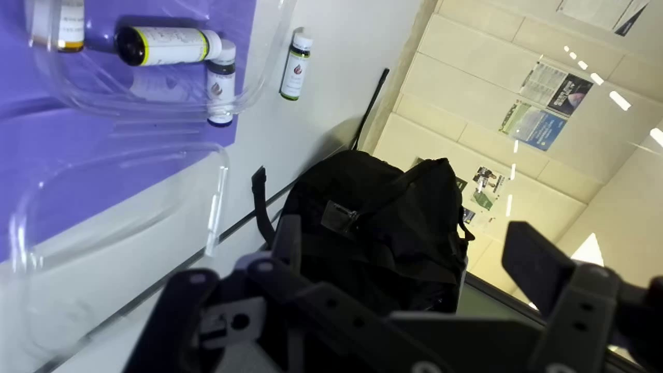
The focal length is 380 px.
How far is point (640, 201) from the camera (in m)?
3.605
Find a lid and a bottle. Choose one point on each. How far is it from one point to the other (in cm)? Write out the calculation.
Lid: at (302, 42), depth ≈ 43.7 cm
Bottle: at (148, 45), depth ≈ 23.9 cm
Gap in the image plane ≈ 11.3 cm
Depth gap = 43.7 - 23.9 = 19.8 cm
Straight-line distance = √(gap in the image plane² + depth gap²) = √(11.3² + 19.8²) = 22.8 cm
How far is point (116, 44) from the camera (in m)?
0.242
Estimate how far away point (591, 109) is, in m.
4.037
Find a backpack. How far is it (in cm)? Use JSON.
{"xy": [380, 213], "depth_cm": 63.8}
